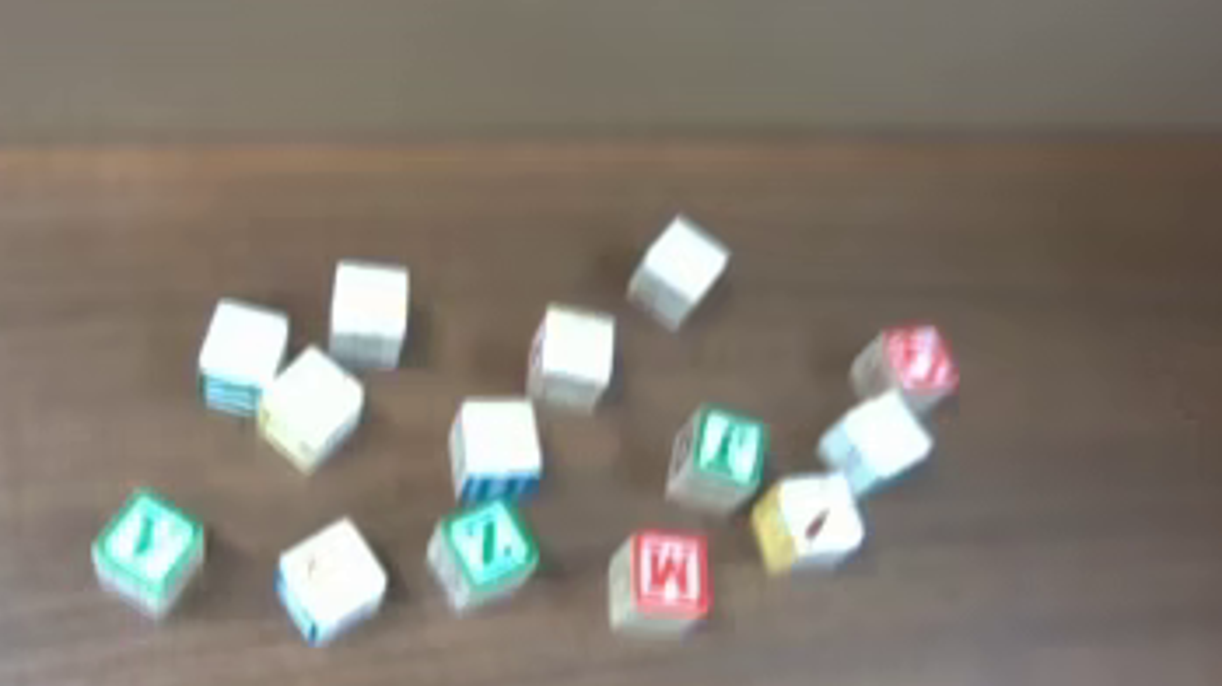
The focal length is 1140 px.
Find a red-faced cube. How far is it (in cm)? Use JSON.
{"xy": [660, 572], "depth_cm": 43.7}
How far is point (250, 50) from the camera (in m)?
0.488
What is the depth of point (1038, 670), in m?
0.479
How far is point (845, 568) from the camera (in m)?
0.486
